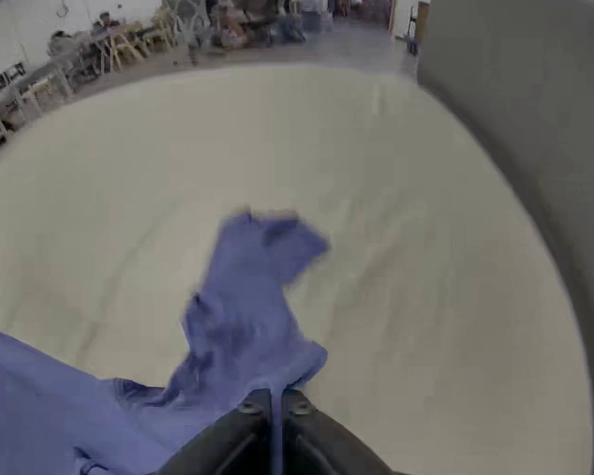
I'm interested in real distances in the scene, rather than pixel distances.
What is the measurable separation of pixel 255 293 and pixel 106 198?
1.274 feet

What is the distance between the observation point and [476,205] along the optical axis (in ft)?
1.485

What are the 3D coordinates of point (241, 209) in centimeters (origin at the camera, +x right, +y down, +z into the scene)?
(-8.5, -4.4, 40.5)

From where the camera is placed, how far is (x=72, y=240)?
0.361 metres

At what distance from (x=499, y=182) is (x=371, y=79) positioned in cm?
63.0

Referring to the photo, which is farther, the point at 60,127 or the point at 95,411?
the point at 60,127

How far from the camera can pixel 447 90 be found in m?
0.702

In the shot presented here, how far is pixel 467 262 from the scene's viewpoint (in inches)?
14.25

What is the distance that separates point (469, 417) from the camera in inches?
8.62

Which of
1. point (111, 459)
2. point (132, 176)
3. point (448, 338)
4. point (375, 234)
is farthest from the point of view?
point (132, 176)

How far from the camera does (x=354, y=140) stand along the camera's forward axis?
21.96 inches

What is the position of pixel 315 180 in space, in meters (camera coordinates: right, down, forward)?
(0.033, -0.100, 0.458)

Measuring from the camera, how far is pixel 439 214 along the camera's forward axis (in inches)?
16.70

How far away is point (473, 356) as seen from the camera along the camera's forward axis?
268mm

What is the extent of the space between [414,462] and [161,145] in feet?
2.374

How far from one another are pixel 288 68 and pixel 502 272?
3.263 feet

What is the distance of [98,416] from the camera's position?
17.4 centimetres

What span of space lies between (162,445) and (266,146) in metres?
0.523

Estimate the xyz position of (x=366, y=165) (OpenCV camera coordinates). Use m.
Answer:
(0.134, -0.142, 0.498)

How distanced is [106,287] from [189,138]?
391 mm

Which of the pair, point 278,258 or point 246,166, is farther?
point 246,166

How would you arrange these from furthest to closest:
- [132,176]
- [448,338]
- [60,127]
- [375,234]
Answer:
[60,127], [132,176], [375,234], [448,338]
